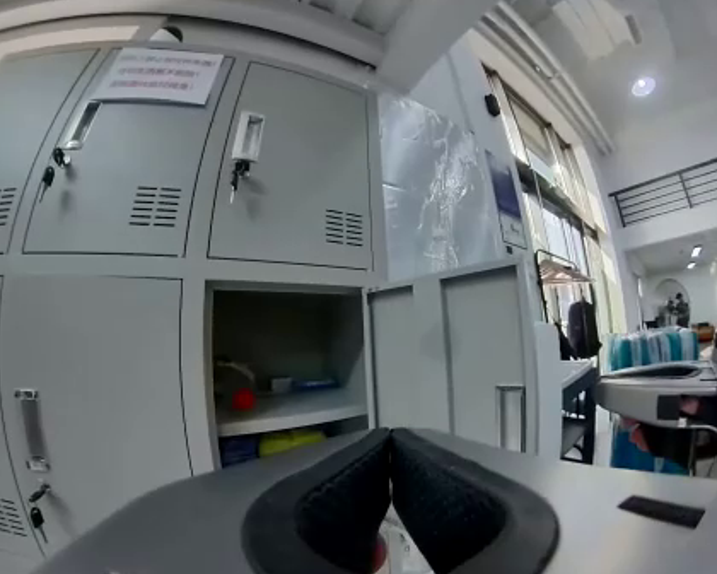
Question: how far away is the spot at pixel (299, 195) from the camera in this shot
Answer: Roughly 16.2 inches from the viewpoint.

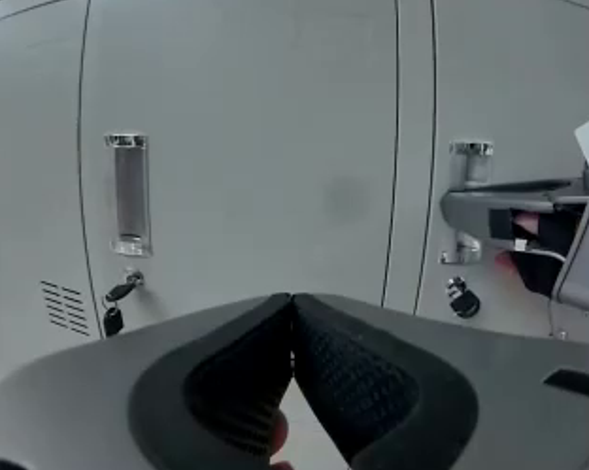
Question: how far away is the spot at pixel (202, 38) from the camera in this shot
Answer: Roughly 7.3 inches from the viewpoint.

